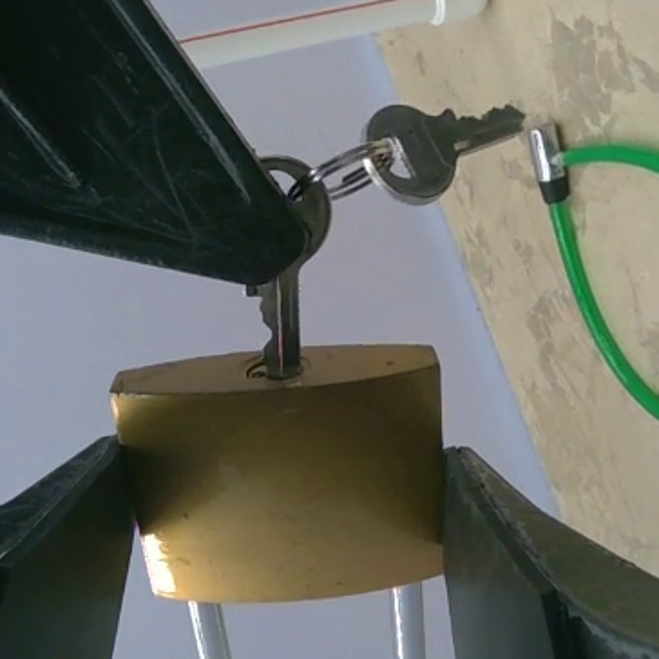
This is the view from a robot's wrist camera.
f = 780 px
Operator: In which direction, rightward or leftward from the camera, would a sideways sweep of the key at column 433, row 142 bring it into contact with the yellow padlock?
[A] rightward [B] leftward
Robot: [B] leftward
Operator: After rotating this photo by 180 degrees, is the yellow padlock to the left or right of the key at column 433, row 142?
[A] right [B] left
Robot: [A] right
